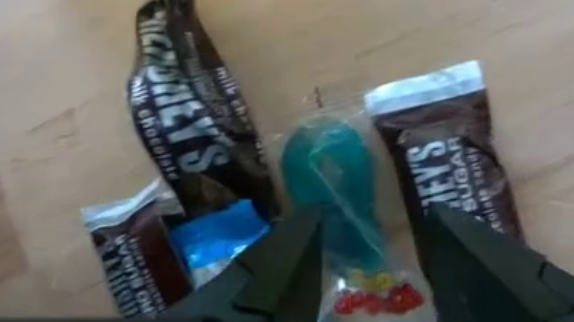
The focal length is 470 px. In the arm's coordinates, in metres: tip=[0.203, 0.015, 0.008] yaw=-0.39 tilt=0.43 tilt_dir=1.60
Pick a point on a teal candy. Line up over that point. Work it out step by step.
Teal candy: at (326, 163)
Spot straight below the gripper: (383, 212)
Offset right in the image ≈ -0.014 m
Offset up in the image ≈ 0.014 m
Image right, in the arm's axes = (cos(yaw), sin(yaw)) = (cos(-0.39), sin(-0.39)) = (0.925, -0.380)
Image up, in the arm's axes = (-sin(yaw), cos(yaw)) = (0.380, 0.925)
Move = offset right · image right + offset up · image up = -0.014 · (0.925, -0.380) + 0.014 · (0.380, 0.925) = (-0.008, 0.018) m
Target = tip + move = (0.203, 0.015) + (-0.008, 0.018) = (0.195, 0.033) m
Distance to move = √((-0.008)² + 0.018²) = 0.01970 m
Lined up already (within 0.02 m)? 0.01970 < 0.02, so yes
